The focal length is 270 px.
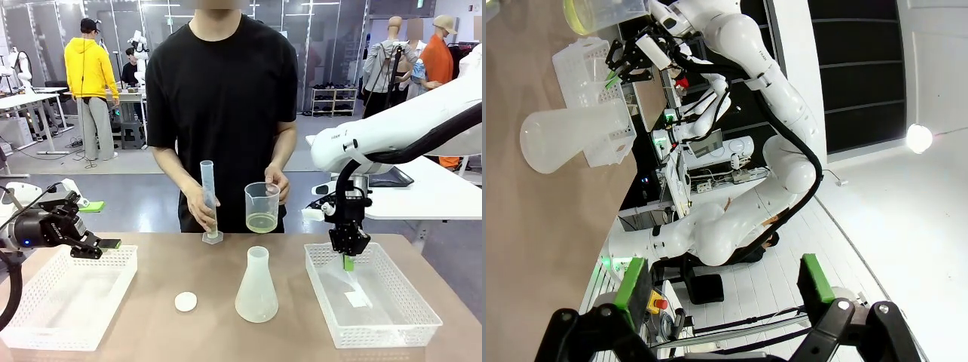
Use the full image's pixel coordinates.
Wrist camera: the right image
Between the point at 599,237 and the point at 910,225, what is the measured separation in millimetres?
3772

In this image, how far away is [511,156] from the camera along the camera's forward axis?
301 mm

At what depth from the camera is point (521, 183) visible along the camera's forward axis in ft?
1.04

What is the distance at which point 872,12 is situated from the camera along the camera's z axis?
384.5 centimetres

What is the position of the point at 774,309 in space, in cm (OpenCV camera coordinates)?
(50.8, 127.5, 259.3)

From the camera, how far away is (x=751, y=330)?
0.85 metres

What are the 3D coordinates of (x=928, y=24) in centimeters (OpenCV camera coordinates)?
(367.2, -290.6, 327.5)

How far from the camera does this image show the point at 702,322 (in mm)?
2601

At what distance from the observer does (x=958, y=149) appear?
12.074 feet

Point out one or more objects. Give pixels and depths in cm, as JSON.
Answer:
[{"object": "flask", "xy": [573, 140], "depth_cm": 36.7}]

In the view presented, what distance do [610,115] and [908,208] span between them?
4153 millimetres

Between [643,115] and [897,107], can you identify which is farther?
[897,107]

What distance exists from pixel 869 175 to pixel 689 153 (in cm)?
311.0

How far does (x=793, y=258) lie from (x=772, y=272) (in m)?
0.32

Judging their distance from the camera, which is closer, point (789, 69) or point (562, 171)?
point (562, 171)

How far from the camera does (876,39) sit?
4.10m

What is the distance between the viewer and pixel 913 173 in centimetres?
404.8

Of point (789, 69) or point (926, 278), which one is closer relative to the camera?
point (926, 278)
